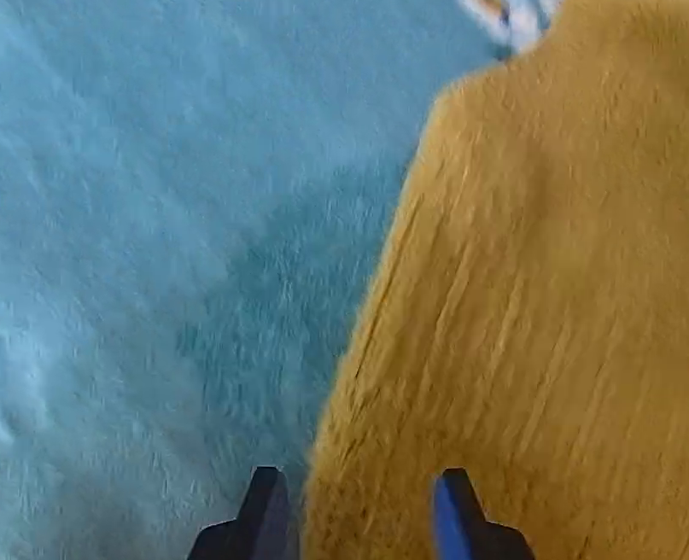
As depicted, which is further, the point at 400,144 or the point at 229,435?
the point at 400,144

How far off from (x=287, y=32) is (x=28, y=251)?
0.144 meters

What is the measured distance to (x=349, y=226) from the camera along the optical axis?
0.205 metres

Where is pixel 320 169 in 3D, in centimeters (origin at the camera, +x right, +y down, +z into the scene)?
(-1.0, -4.5, 20.8)

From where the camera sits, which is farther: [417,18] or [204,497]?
[417,18]

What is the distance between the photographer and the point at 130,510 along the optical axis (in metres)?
0.160

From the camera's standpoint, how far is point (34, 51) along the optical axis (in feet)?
0.616

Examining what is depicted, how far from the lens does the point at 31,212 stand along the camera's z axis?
0.175 metres

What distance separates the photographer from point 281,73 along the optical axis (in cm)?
21.5

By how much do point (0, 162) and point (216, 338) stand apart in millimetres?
117

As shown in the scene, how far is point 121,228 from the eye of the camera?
0.601 feet

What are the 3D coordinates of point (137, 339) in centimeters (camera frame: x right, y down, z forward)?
(-7.4, 2.0, 17.5)

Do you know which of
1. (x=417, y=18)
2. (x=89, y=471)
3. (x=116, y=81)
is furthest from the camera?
(x=417, y=18)

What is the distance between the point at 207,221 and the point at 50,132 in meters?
0.079

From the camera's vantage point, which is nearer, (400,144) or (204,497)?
(204,497)

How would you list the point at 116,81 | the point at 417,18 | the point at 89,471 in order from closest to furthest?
the point at 89,471 → the point at 116,81 → the point at 417,18

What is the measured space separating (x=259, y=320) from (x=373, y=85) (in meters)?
0.117

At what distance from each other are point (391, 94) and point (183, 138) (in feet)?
0.304

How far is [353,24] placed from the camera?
230mm

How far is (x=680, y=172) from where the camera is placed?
0.212m

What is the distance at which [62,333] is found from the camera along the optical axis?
0.169m

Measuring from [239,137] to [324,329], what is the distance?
8.4 cm

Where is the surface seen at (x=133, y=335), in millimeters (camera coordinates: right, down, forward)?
(-75, 18, 175)
